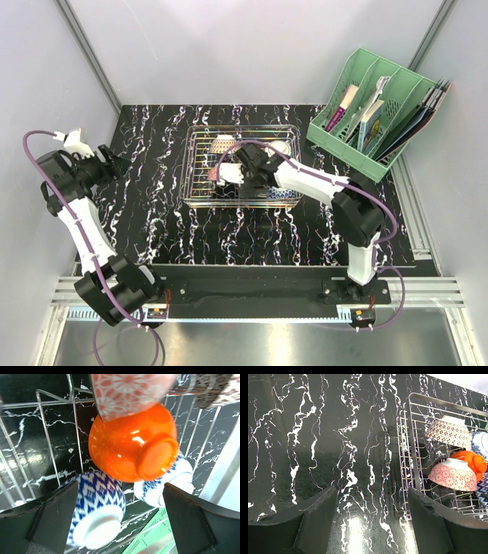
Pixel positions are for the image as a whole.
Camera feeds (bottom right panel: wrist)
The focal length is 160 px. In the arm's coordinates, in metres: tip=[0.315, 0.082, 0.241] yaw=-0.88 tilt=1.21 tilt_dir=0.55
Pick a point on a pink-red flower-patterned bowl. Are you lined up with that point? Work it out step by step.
Pink-red flower-patterned bowl: pixel (452, 474)
Going straight down, the gripper lands at: (335, 508)
Offset right in the picture: about 0.239 m
Offset up in the picture: about 0.077 m
Picture right, in the arm's axes = (cos(yaw), sin(yaw)) = (cos(-0.88), sin(-0.88)) = (0.637, -0.771)
Picture up, in the arm's axes = (-sin(yaw), cos(yaw)) = (0.771, 0.637)
Move = offset right * picture right + offset up * picture up = 0.239 * (0.637, -0.771) + 0.077 * (0.771, 0.637) = (0.212, -0.135) m
New position = tip + move = (0.315, 0.082) + (0.212, -0.135) = (0.527, -0.053) m
Distance to move = sqrt(0.212^2 + (-0.135)^2) = 0.251 m
Lined up (within 0.02 m)? 0.251 >= 0.02, so no
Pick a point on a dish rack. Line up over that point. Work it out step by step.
Dish rack: pixel (413, 447)
Going straight down, the gripper lands at: (335, 508)
Offset right in the picture: about 0.132 m
Offset up in the picture: about 0.120 m
Picture right, in the arm's axes = (cos(yaw), sin(yaw)) = (cos(-0.88), sin(-0.88)) = (0.637, -0.771)
Picture up, in the arm's axes = (-sin(yaw), cos(yaw)) = (0.771, 0.637)
Move = offset right * picture right + offset up * picture up = 0.132 * (0.637, -0.771) + 0.120 * (0.771, 0.637) = (0.177, -0.025) m
New position = tip + move = (0.315, 0.082) + (0.177, -0.025) = (0.492, 0.057) m
Distance to move = sqrt(0.177^2 + (-0.025)^2) = 0.179 m
Already lined up (within 0.02 m)? 0.179 >= 0.02, so no
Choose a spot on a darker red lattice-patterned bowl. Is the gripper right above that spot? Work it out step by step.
Darker red lattice-patterned bowl: pixel (447, 430)
Going straight down, the gripper lands at: (335, 508)
Offset right in the picture: about 0.231 m
Offset up in the picture: about 0.182 m
Picture right, in the arm's axes = (cos(yaw), sin(yaw)) = (cos(-0.88), sin(-0.88)) = (0.637, -0.771)
Picture up, in the arm's axes = (-sin(yaw), cos(yaw)) = (0.771, 0.637)
Move = offset right * picture right + offset up * picture up = 0.231 * (0.637, -0.771) + 0.182 * (0.771, 0.637) = (0.287, -0.062) m
New position = tip + move = (0.315, 0.082) + (0.287, -0.062) = (0.602, 0.020) m
Distance to move = sqrt(0.287^2 + (-0.062)^2) = 0.294 m
Lined up (within 0.02 m)? 0.294 >= 0.02, so no
